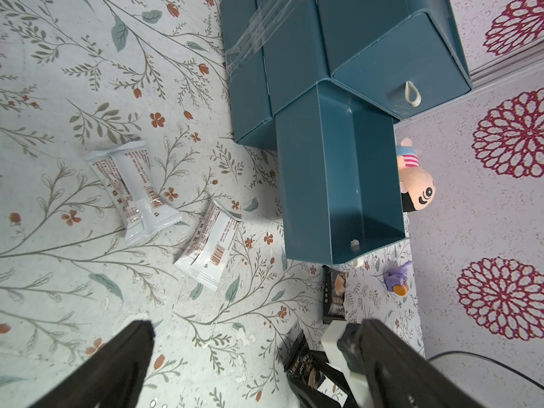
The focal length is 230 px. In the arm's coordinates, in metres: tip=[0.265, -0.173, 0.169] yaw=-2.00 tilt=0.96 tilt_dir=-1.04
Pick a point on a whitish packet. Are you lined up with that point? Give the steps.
Whitish packet: at (203, 259)
Where the gripper would land if lowered straight down: (151, 296)
Error right in the picture: about 0.044 m
Error up in the picture: about 0.032 m
Picture right, in the arm's axes = (cos(yaw), sin(yaw)) = (cos(-2.00), sin(-2.00)) = (-0.416, -0.909)
Picture up, in the arm's axes = (-sin(yaw), cos(yaw)) = (0.909, -0.416)
Move = error right * picture right + error up * picture up = 0.044 * (-0.416, -0.909) + 0.032 * (0.909, -0.416) = (0.011, -0.053) m
Goal = tip + move = (0.265, -0.173) + (0.011, -0.053) = (0.276, -0.226) m
Distance to move = sqrt(0.011^2 + (-0.053)^2) = 0.054 m
Lined up (within 0.02 m)? 0.054 >= 0.02, so no
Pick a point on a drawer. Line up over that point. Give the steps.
Drawer: at (333, 132)
Where the gripper would land if lowered straight down: (151, 296)
Error right in the picture: about 0.198 m
Error up in the picture: about 0.199 m
Picture right, in the arm's axes = (cos(yaw), sin(yaw)) = (cos(-2.00), sin(-2.00)) = (-0.416, -0.909)
Picture up, in the arm's axes = (-sin(yaw), cos(yaw)) = (0.909, -0.416)
Move = error right * picture right + error up * picture up = 0.198 * (-0.416, -0.909) + 0.199 * (0.909, -0.416) = (0.099, -0.263) m
Goal = tip + move = (0.265, -0.173) + (0.099, -0.263) = (0.364, -0.436) m
Distance to move = sqrt(0.099^2 + (-0.263)^2) = 0.281 m
Lined up to begin with (within 0.02 m)? 0.281 >= 0.02, so no
